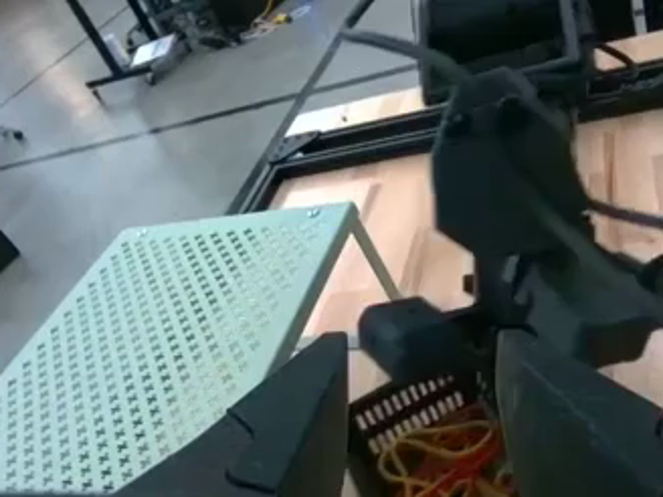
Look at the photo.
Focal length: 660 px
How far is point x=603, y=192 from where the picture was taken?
61.3 centimeters.
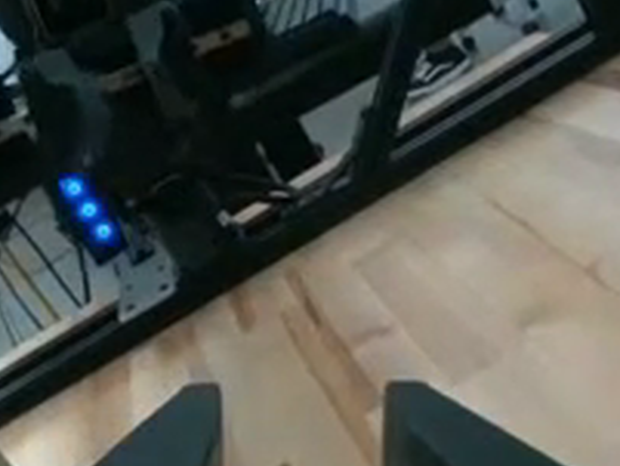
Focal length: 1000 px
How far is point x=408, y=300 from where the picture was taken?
60.5 centimeters.
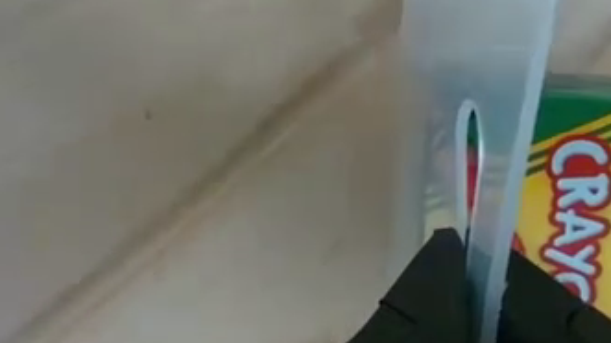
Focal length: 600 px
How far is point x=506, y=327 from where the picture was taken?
7.1 centimeters.
